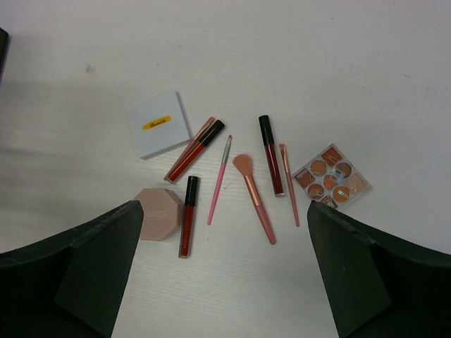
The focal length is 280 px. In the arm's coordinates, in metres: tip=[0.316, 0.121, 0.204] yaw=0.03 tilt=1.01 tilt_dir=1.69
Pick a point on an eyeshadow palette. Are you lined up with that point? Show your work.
Eyeshadow palette: at (329, 179)
Going straight down, the gripper lands at: (250, 208)
Gap right in the picture: about 0.096 m
Gap up in the picture: about 0.034 m
Picture right, in the arm's axes = (cos(yaw), sin(yaw)) = (cos(0.03), sin(0.03)) = (1.000, 0.030)
Picture up, in the arm's axes = (-sin(yaw), cos(yaw)) = (-0.030, 1.000)
Move = gap right * picture right + gap up * picture up = 0.096 * (1.000, 0.030) + 0.034 * (-0.030, 1.000) = (0.095, 0.037) m
Target = tip + move = (0.316, 0.121) + (0.095, 0.037) = (0.411, 0.158) m
Length of the move = sqrt(0.095^2 + 0.037^2) = 0.102 m
Lined up (within 0.02 m)? 0.102 >= 0.02, so no
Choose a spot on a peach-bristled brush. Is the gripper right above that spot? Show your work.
Peach-bristled brush: at (242, 161)
Going straight down, the gripper lands at: (250, 208)
Gap right in the picture: about -0.008 m
Gap up in the picture: about 0.058 m
Picture right, in the arm's axes = (cos(yaw), sin(yaw)) = (cos(0.03), sin(0.03)) = (1.000, 0.030)
Picture up, in the arm's axes = (-sin(yaw), cos(yaw)) = (-0.030, 1.000)
Move = gap right * picture right + gap up * picture up = -0.008 * (1.000, 0.030) + 0.058 * (-0.030, 1.000) = (-0.010, 0.058) m
Target = tip + move = (0.316, 0.121) + (-0.010, 0.058) = (0.306, 0.179) m
Length of the move = sqrt((-0.010)^2 + 0.058^2) = 0.059 m
Lined up (within 0.02 m)? 0.059 >= 0.02, so no
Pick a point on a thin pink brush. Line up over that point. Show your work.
Thin pink brush: at (229, 140)
Going straight down, the gripper lands at: (250, 208)
Gap right in the picture: about -0.024 m
Gap up in the picture: about 0.088 m
Picture right, in the arm's axes = (cos(yaw), sin(yaw)) = (cos(0.03), sin(0.03)) = (1.000, 0.030)
Picture up, in the arm's axes = (-sin(yaw), cos(yaw)) = (-0.030, 1.000)
Move = gap right * picture right + gap up * picture up = -0.024 * (1.000, 0.030) + 0.088 * (-0.030, 1.000) = (-0.027, 0.087) m
Target = tip + move = (0.316, 0.121) + (-0.027, 0.087) = (0.289, 0.208) m
Length of the move = sqrt((-0.027)^2 + 0.087^2) = 0.091 m
Lined up before moving (within 0.02 m)? 0.091 >= 0.02, so no
